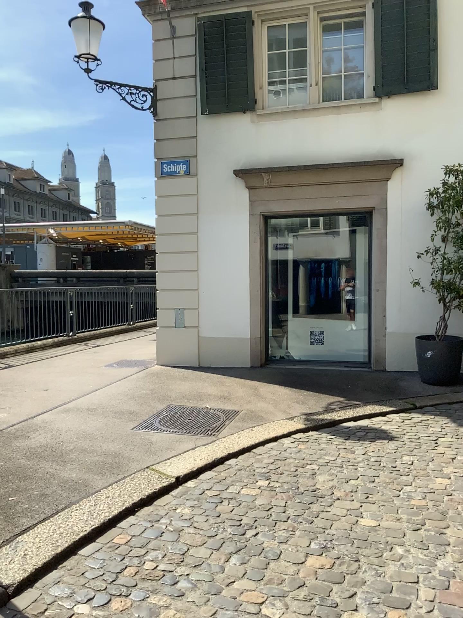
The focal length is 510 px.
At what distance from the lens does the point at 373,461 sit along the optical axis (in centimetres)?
383

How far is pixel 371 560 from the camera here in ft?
8.38

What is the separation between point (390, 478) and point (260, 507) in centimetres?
96

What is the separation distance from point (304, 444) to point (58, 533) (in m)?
2.12

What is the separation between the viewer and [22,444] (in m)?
4.07

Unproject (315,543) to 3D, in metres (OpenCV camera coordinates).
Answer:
(0.44, 1.25, 2.74)

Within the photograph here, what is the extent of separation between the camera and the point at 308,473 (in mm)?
3689

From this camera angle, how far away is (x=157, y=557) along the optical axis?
2680 mm

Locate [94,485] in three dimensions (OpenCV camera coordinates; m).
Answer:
(-0.92, 1.19, 3.44)

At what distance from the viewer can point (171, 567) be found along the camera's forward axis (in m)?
2.59

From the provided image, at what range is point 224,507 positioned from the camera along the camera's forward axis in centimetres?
322

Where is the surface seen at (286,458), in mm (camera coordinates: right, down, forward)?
(424, 1178, 4008)

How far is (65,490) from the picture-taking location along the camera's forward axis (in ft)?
11.0

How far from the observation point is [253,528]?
2.93m
